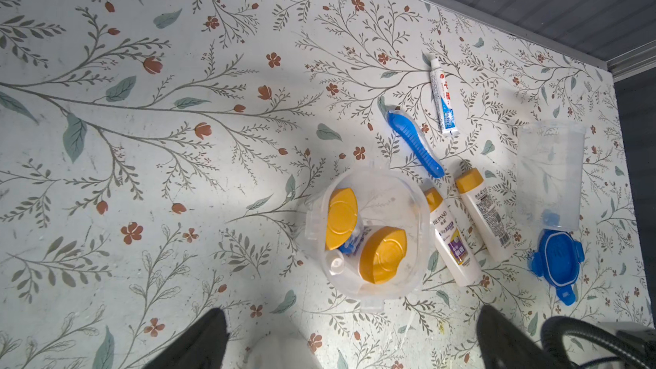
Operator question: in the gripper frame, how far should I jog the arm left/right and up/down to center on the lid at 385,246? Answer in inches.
1.0 in to the right and 1.3 in down
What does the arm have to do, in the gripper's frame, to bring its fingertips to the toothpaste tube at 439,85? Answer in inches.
5.0 in to the right, 1.2 in up and 12.1 in forward
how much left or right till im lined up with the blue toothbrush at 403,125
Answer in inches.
2.8 in to the right
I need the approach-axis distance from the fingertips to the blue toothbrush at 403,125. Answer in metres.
0.253 m
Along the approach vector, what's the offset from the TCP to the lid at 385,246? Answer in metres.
0.074 m
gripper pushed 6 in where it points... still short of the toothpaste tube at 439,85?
yep
